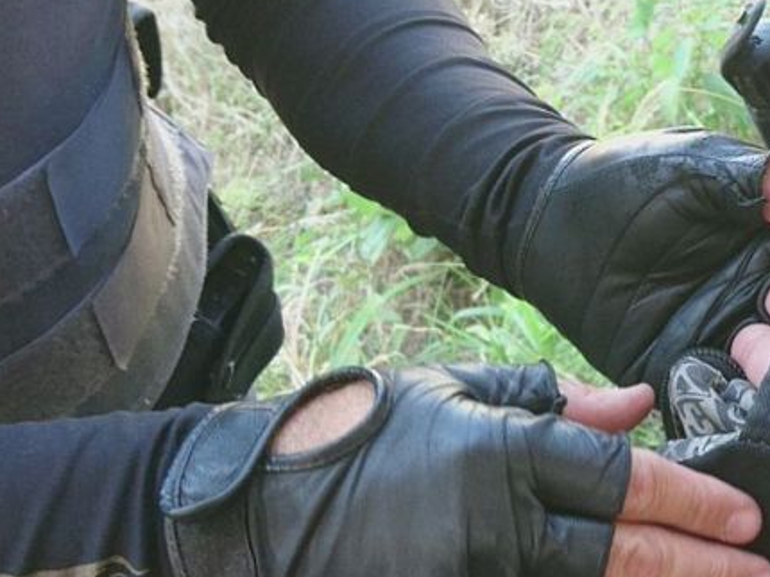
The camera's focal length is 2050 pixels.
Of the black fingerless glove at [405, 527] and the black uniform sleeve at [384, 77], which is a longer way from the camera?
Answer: the black uniform sleeve
